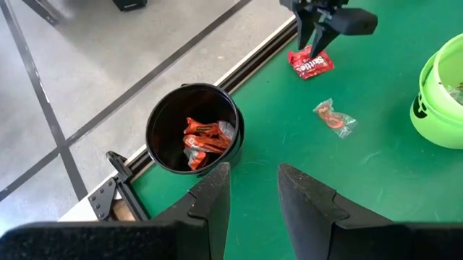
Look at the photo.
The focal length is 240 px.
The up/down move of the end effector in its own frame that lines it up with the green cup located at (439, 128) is 5 centimeters down.
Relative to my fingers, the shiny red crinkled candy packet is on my right.
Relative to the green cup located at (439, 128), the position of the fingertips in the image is lower.
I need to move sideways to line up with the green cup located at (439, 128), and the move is 28 centimeters to the right.
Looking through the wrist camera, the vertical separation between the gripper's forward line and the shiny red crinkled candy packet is 2 centimeters up.
